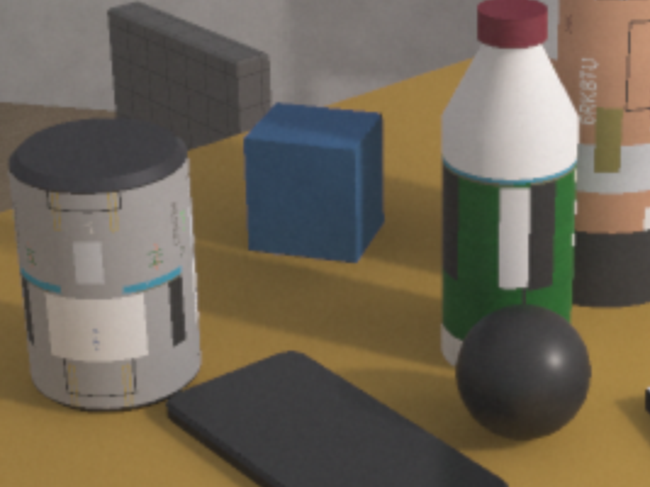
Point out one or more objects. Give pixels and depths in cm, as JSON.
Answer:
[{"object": "can", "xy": [105, 264], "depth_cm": 75.5}, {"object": "bottle", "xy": [507, 176], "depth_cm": 76.2}, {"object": "phone", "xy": [339, 456], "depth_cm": 73.8}]

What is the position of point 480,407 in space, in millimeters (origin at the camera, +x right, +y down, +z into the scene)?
(63, 67, 738)

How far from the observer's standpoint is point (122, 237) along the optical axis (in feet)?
2.46

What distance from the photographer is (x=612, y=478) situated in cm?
73.1

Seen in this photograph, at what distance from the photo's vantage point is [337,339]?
33.17 inches

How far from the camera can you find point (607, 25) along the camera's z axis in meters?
0.80

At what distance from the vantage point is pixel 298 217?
0.91m

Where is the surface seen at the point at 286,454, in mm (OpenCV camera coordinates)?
(-16, 86, 741)

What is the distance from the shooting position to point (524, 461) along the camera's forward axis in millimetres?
745

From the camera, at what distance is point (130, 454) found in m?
0.76

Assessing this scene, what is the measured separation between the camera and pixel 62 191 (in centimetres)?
74.2
